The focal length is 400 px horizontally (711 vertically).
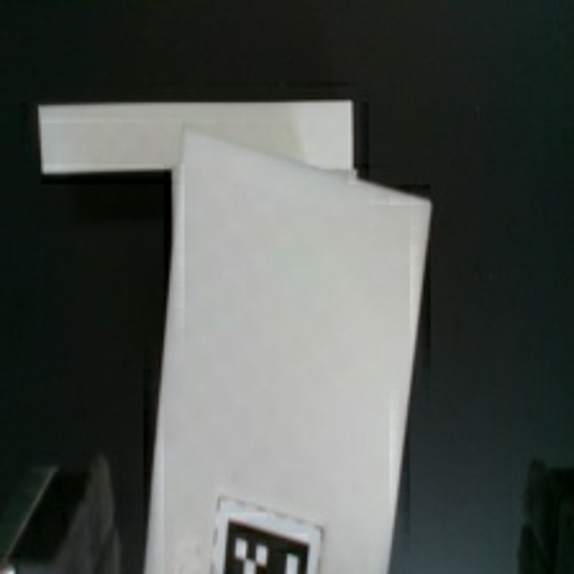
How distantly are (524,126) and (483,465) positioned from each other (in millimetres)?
134

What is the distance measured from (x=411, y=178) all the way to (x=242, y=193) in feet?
0.652

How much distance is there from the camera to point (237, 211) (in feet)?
0.304

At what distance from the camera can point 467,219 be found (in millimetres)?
272

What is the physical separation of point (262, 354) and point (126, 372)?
0.195m

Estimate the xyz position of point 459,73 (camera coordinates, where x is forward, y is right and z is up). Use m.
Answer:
(0.265, 0.110, 0.077)

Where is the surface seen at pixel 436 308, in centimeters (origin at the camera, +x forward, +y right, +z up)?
(27.6, 9.9, -1.0)

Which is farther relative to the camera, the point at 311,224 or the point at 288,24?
the point at 288,24

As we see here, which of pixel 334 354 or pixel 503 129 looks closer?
pixel 334 354

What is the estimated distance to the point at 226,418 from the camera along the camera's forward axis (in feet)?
0.315

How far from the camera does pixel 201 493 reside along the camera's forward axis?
0.097 m

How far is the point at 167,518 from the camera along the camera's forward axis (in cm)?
9.7

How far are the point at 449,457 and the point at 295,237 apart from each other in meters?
0.233

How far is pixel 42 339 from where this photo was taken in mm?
255

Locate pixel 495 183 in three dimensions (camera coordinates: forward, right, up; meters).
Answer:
(0.272, 0.137, 0.037)

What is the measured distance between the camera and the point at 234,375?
95mm

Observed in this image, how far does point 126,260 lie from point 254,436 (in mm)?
187

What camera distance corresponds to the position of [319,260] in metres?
0.094

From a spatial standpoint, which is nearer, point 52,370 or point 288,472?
point 288,472

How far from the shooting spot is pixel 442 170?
0.268 m

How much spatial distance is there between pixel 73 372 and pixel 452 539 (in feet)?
0.869
